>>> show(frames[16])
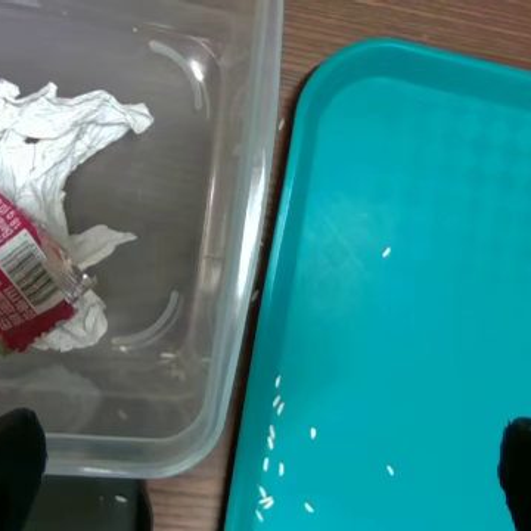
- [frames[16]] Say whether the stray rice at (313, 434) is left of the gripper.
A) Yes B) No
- B
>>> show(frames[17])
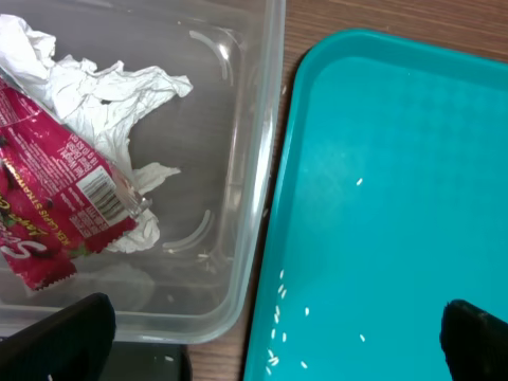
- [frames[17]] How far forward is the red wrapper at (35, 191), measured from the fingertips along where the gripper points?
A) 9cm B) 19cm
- A
